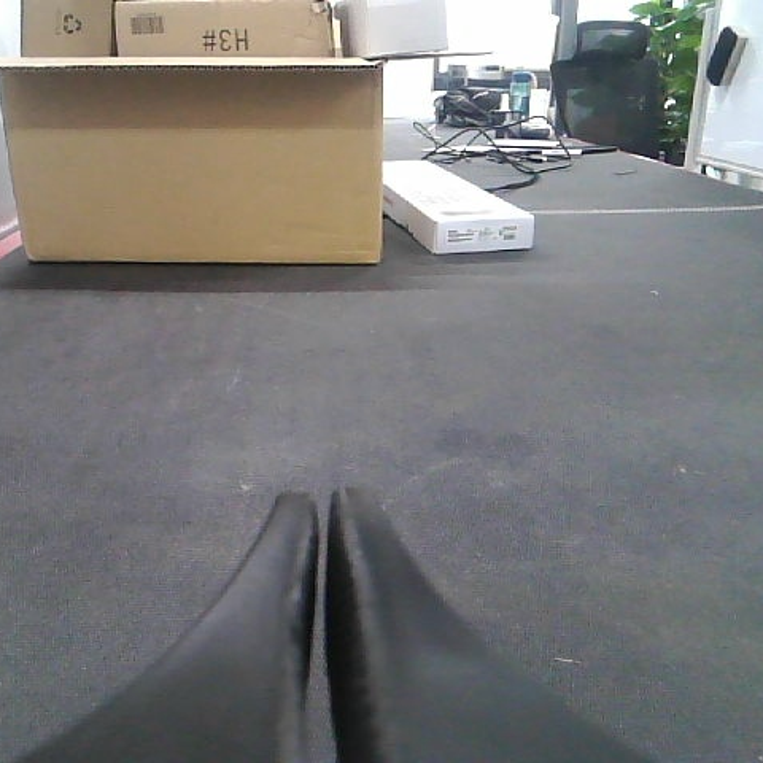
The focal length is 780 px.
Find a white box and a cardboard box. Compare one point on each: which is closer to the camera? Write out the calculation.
White box: at (379, 27), depth ≈ 83.6 cm
Cardboard box: at (148, 159), depth ≈ 94.4 cm
Depths: 83.6 < 94.4
Closer to the camera: white box
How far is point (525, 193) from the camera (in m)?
1.499
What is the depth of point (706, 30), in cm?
163.5
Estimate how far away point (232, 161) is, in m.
0.942
